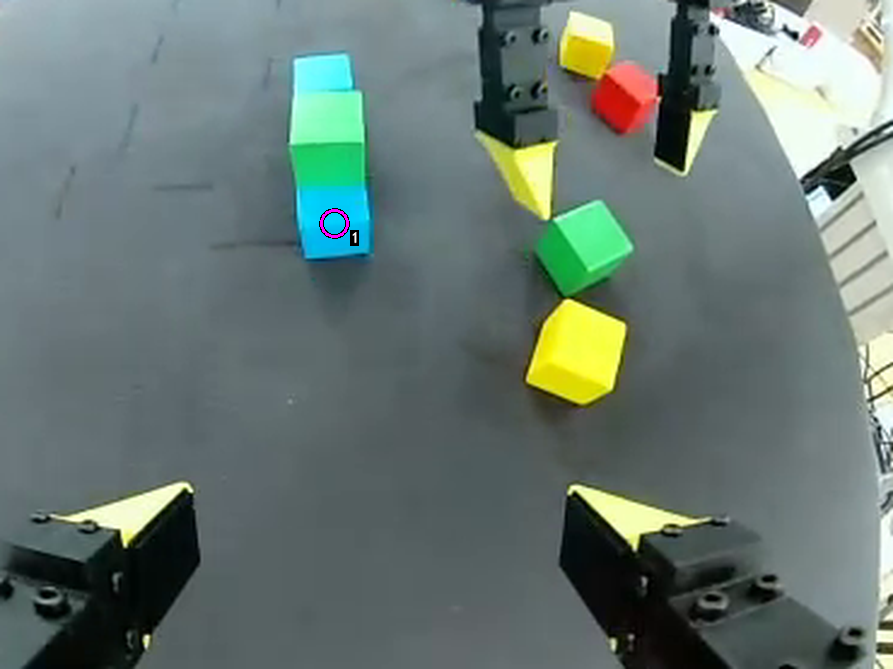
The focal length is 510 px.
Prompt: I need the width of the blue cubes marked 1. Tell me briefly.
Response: About 3.1 centimeters, judging by the image.

